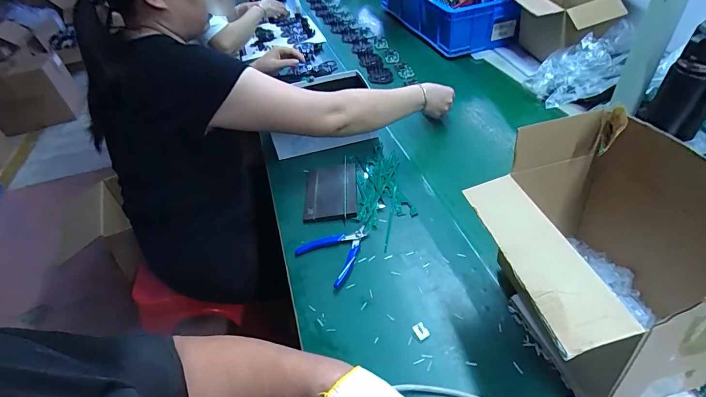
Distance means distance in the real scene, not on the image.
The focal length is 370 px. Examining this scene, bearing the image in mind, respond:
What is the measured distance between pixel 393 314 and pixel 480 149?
18.14 inches

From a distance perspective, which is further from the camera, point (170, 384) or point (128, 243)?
point (128, 243)

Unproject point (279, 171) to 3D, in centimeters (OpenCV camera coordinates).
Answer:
(-16.0, -5.9, 81.1)

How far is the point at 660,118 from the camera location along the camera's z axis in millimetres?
708

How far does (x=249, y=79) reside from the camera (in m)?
0.643

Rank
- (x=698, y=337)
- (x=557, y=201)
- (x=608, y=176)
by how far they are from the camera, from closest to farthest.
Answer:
(x=698, y=337)
(x=608, y=176)
(x=557, y=201)

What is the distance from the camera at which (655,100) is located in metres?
0.705

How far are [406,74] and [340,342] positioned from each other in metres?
0.838

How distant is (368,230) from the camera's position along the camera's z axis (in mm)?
650

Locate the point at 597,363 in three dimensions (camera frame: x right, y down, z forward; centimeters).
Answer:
(28.7, 19.4, 43.9)

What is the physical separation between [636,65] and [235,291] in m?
0.957

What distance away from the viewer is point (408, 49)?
118.1cm

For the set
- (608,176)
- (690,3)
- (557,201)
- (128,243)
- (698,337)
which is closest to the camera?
(698,337)

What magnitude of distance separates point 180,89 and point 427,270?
1.779 ft

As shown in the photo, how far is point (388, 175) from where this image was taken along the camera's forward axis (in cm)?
75.4

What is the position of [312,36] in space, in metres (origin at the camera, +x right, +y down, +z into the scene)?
(-0.149, -0.593, 1.363)

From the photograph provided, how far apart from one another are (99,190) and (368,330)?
48.67 inches

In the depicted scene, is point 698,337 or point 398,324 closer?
point 698,337

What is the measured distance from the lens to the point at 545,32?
1.143 metres

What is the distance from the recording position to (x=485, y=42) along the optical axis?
1.158 m

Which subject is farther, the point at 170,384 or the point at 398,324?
the point at 398,324

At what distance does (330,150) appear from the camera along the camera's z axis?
844 mm

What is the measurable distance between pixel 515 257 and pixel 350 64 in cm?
95.5
